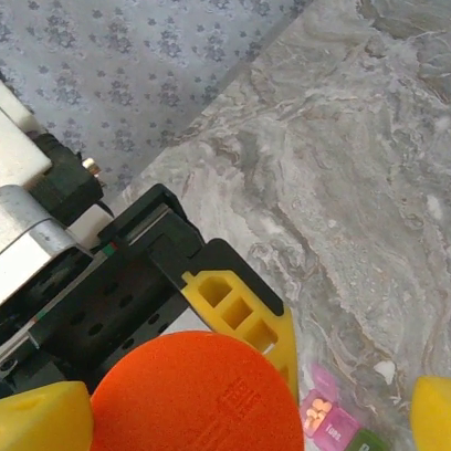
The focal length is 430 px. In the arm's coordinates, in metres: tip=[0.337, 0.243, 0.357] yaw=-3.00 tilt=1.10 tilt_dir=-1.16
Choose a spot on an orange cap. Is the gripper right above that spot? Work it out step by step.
Orange cap: at (195, 418)
Spot straight below the gripper: (250, 399)
Error right in the picture ≈ -0.011 m
Error up in the picture ≈ -0.004 m
Picture right, in the arm's axes = (cos(yaw), sin(yaw)) = (cos(-3.00), sin(-3.00)) = (-0.990, -0.141)
Picture up, in the arm's axes = (-sin(yaw), cos(yaw)) = (0.141, -0.990)
Move = error right × picture right + error up × picture up = -0.011 × (-0.990, -0.141) + (-0.004) × (0.141, -0.990) = (0.010, 0.006) m
New position = tip + move = (0.337, 0.243) + (0.010, 0.006) = (0.347, 0.249) m
Length of the move = √(0.010² + 0.006²) = 0.012 m
Lined up (within 0.02 m)? 0.012 < 0.02, so yes
